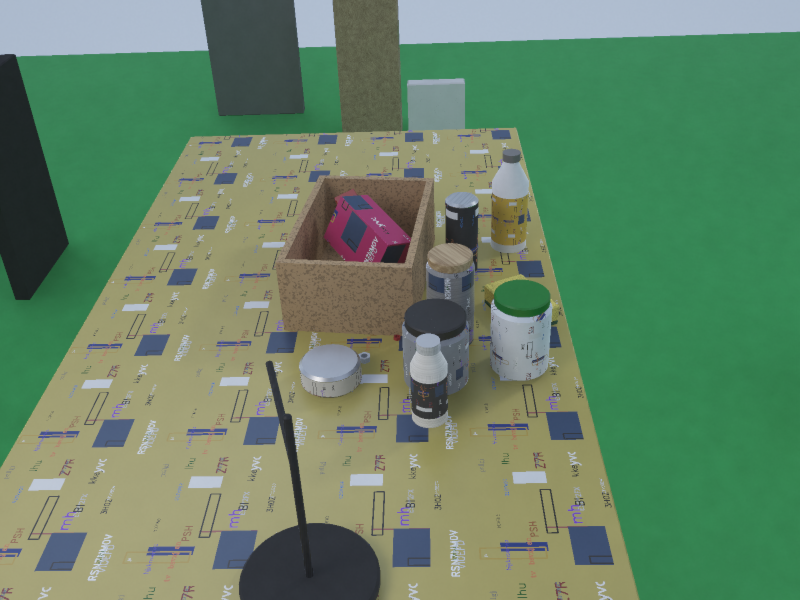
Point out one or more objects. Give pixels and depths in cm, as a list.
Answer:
- box (366, 232): 131.8 cm
- can (462, 221): 135.3 cm

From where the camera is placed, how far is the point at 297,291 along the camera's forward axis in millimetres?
1260

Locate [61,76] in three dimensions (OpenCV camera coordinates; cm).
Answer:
(-209.3, -138.2, 526.8)

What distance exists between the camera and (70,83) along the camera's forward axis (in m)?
5.147

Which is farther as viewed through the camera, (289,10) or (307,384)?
(289,10)

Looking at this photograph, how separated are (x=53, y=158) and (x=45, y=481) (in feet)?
11.499

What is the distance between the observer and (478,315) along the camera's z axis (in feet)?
4.320

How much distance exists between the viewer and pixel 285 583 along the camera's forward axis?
88.9 centimetres

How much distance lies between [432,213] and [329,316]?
11.86 inches

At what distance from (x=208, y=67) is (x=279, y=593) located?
4.886 metres

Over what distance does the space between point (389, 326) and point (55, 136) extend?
3729 millimetres

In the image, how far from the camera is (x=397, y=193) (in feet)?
4.827

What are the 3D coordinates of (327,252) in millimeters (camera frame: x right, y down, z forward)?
(-127, -83, 1493)

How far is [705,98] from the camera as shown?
4.549m

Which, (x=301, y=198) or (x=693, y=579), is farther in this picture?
(x=693, y=579)

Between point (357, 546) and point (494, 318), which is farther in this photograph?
point (494, 318)

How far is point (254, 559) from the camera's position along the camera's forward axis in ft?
3.007

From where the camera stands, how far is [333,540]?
0.935 meters
